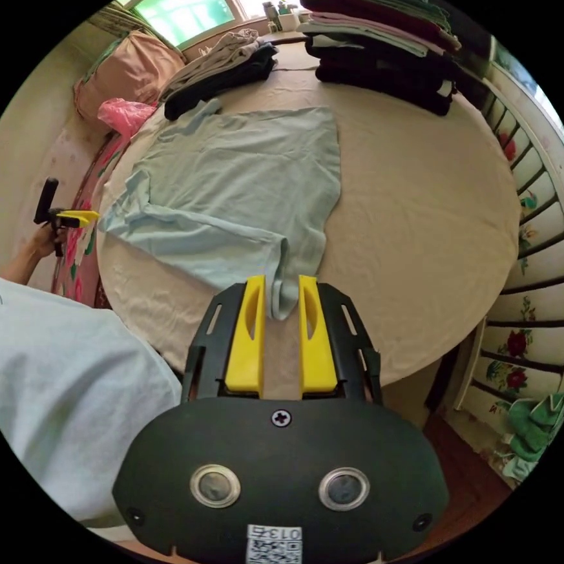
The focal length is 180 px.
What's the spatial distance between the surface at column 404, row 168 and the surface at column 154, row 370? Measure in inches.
I'd say 21.3 inches.

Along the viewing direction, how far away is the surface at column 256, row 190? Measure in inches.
The surface at column 256, row 190 sits about 10.7 inches away.

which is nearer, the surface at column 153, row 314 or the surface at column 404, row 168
Looks like the surface at column 404, row 168.

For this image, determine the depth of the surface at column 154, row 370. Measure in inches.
9.4 inches from the camera.

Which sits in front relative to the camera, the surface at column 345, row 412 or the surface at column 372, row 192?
The surface at column 345, row 412 is nearer the lens.

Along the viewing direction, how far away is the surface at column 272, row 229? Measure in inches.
Roughly 10.2 inches.

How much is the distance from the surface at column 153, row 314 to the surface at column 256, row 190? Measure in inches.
Roughly 11.7 inches in a straight line.

